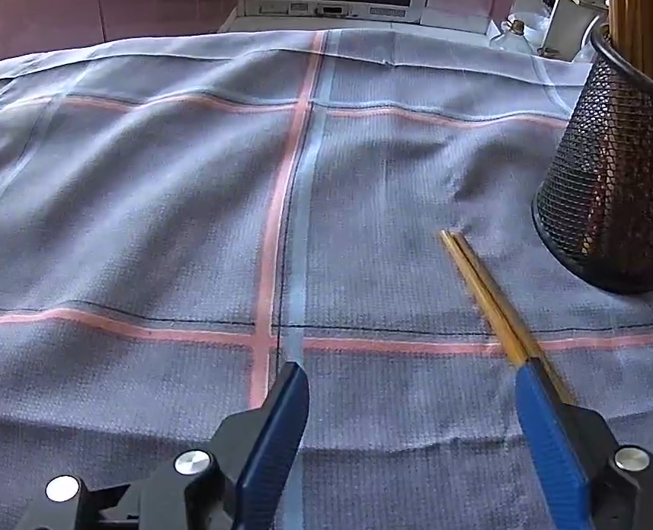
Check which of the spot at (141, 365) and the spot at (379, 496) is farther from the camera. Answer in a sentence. My answer is the spot at (141, 365).
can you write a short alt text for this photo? a robot gripper with blue-lined fingers over a grey checked cloth, with wooden sticks and a black mesh holder on the right.
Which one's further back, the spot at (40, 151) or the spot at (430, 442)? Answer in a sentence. My answer is the spot at (40, 151).
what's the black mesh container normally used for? it's normally used for holding upright things like pens or utensils.
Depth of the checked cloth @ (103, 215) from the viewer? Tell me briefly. Estimated at 0.202 m.
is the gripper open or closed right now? it's open, with a wide gap between its two fingers.
